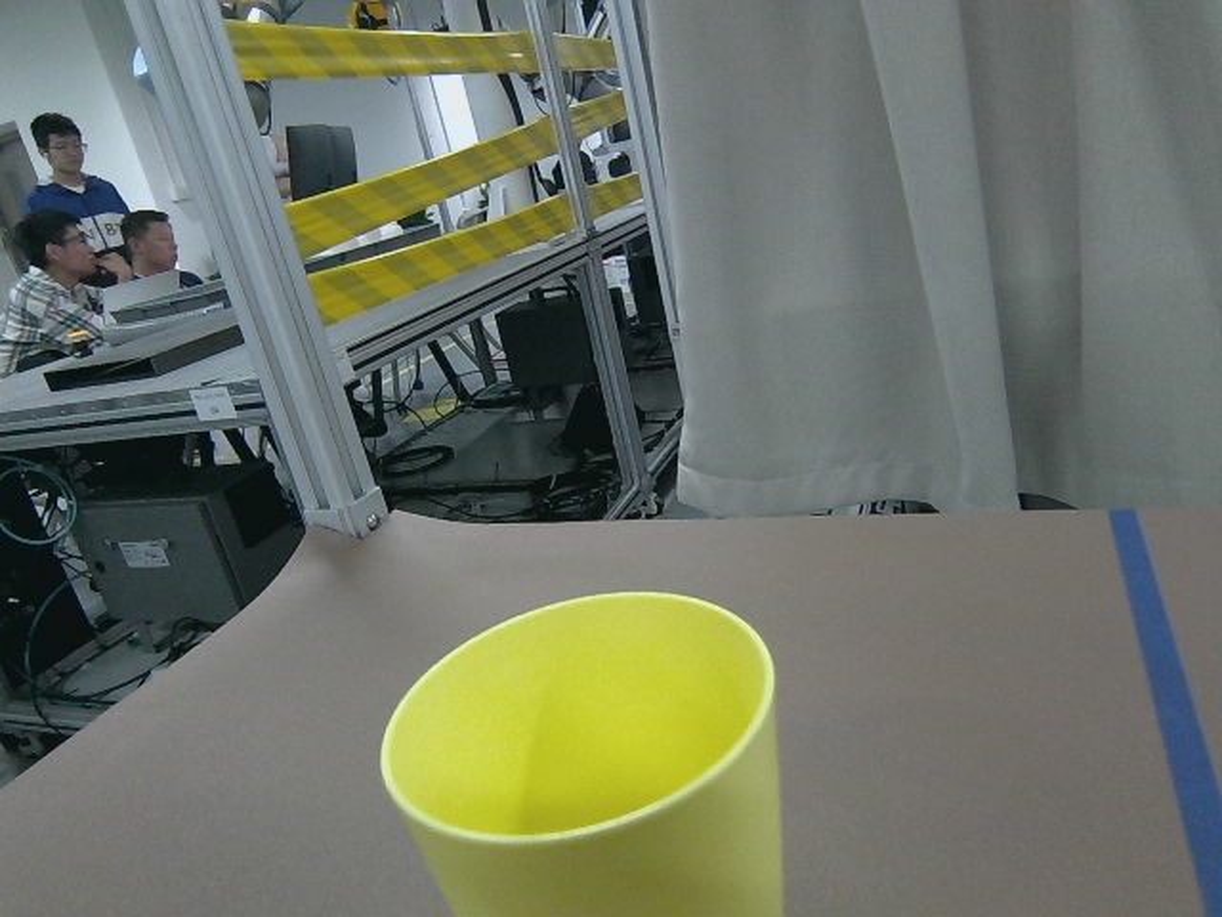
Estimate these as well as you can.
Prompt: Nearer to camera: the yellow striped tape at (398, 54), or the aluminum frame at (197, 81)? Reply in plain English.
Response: I'd say the aluminum frame.

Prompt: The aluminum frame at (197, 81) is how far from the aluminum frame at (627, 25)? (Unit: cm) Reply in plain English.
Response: 62.4 cm or so.

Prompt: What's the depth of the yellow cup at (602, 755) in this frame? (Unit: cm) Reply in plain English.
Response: I'd say 21.3 cm.

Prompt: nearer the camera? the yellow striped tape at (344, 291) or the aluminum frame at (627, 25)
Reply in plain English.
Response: The aluminum frame is closer to the camera.

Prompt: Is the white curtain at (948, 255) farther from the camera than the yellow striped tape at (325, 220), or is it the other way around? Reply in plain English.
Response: the yellow striped tape

